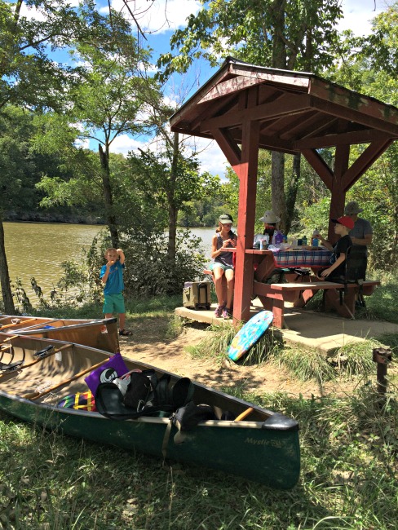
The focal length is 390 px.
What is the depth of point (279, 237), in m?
6.895
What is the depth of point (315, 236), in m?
6.875
